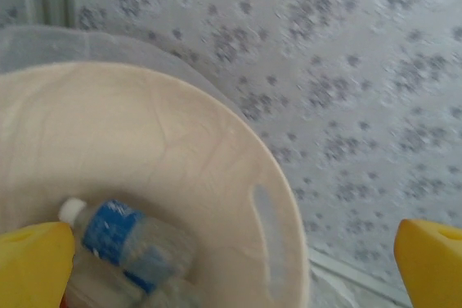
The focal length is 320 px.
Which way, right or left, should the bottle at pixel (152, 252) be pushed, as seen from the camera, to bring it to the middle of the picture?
Right.

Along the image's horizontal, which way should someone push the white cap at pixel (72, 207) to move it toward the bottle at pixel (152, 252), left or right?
Right.

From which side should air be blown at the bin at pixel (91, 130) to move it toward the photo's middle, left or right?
Left.

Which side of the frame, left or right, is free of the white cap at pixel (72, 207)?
Right.

